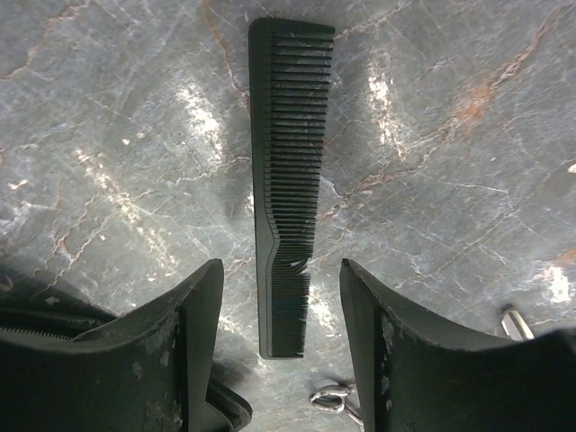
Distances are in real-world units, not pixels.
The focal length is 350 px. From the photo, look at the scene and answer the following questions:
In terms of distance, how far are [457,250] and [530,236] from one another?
0.108 feet

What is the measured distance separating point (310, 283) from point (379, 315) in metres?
0.096

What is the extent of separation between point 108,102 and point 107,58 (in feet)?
0.052

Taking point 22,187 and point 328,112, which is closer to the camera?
point 328,112

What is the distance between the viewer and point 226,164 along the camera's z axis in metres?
0.147

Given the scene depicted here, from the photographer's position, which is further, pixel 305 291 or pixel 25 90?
pixel 305 291

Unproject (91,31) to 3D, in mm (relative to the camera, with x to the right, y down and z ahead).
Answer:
(-67, -64, 120)

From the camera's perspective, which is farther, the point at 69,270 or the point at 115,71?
the point at 69,270

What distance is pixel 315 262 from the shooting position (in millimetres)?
176

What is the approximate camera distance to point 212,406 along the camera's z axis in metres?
0.211

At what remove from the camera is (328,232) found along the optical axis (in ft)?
0.543

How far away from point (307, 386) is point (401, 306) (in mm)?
175

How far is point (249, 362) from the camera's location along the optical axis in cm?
22.6

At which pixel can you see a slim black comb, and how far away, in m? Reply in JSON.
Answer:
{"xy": [288, 180], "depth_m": 0.150}

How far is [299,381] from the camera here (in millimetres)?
237

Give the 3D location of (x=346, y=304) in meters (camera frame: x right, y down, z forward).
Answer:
(0.023, 0.033, 0.134)

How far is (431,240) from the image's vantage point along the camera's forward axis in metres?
0.167

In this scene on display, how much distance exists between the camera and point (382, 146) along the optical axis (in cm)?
14.1
